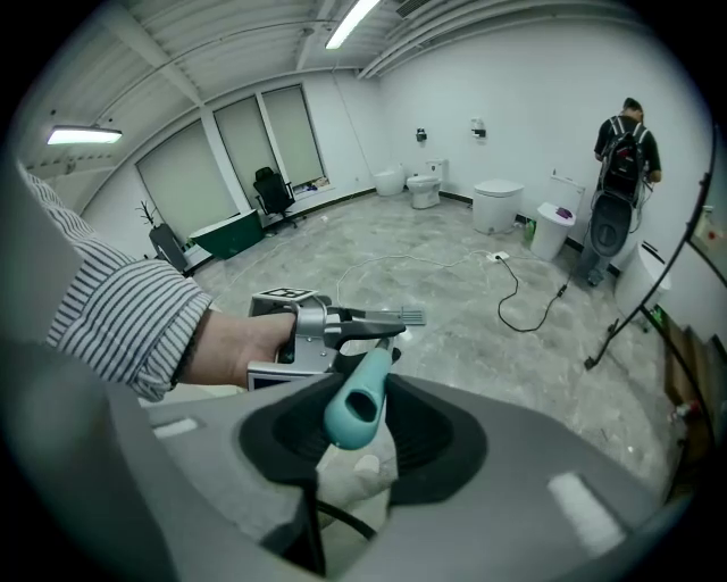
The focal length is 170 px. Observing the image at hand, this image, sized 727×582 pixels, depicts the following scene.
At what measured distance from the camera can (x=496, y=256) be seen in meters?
1.23

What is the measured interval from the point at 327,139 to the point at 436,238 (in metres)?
2.95

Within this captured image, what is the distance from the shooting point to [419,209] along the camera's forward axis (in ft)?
7.66

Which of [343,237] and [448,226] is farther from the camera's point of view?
[343,237]

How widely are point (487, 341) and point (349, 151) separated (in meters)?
3.89

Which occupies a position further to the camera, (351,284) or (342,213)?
(342,213)

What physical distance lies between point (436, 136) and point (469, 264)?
240.0 centimetres

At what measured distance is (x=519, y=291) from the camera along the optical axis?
976mm

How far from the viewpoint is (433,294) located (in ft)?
3.69

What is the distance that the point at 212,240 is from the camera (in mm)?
2184

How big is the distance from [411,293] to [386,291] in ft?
0.59

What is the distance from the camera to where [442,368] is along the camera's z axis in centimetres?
76.6

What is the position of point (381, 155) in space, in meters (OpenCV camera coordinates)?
(0.345, -2.935, 3.158)

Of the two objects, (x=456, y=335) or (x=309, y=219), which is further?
(x=309, y=219)

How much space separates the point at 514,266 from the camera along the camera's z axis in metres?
1.16

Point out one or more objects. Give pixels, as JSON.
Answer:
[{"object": "handle", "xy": [354, 401]}, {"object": "striped sleeve", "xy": [119, 313]}]

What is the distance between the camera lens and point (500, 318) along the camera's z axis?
0.88 metres

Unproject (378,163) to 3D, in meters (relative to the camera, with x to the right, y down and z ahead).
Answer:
(0.298, -2.781, 3.248)
